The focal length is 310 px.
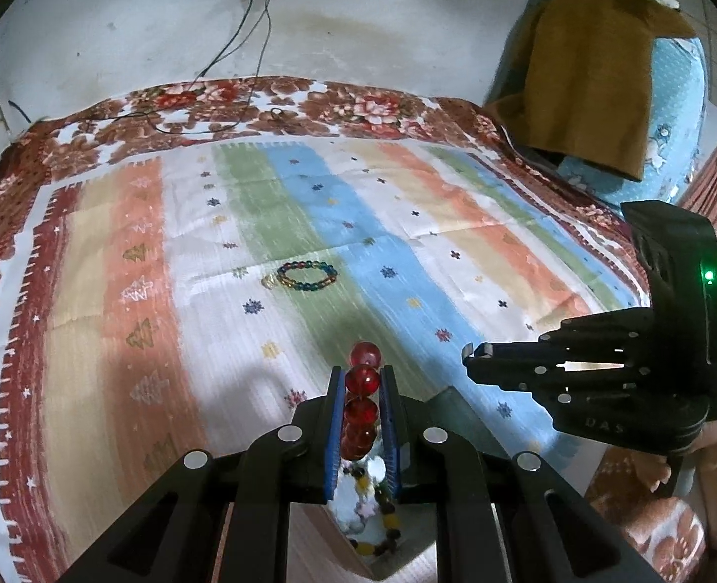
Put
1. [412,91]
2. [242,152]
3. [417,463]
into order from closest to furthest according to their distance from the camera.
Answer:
[417,463] < [242,152] < [412,91]

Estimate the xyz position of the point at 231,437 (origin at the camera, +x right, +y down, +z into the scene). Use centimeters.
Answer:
(-10.8, 12.3, 22.2)

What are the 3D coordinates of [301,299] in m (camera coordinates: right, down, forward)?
(-0.066, 0.009, 0.355)

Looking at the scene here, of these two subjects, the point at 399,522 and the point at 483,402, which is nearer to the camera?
the point at 399,522

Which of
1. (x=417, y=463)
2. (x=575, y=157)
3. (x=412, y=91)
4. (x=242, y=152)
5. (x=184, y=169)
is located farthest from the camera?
(x=412, y=91)

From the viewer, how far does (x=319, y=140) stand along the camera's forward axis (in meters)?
0.717

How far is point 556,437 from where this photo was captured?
28.5 cm

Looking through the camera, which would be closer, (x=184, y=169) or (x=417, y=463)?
(x=417, y=463)

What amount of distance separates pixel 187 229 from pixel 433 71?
1263mm

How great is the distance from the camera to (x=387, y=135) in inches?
34.49

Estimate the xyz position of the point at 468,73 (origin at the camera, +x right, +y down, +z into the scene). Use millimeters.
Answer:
(523, -1057, 1138)

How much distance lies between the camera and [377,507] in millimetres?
208

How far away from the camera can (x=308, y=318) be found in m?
0.338

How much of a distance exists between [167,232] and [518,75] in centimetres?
160.8

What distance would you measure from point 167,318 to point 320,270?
19.9cm

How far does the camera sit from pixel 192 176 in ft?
1.585

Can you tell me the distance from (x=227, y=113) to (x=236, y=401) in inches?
31.67

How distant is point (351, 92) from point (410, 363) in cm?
97.1

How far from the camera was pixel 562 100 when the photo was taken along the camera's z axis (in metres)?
0.876

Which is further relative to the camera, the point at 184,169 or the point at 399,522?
the point at 184,169

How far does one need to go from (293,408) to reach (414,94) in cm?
134.6

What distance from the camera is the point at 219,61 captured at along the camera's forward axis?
730 millimetres

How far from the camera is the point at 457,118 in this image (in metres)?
1.107
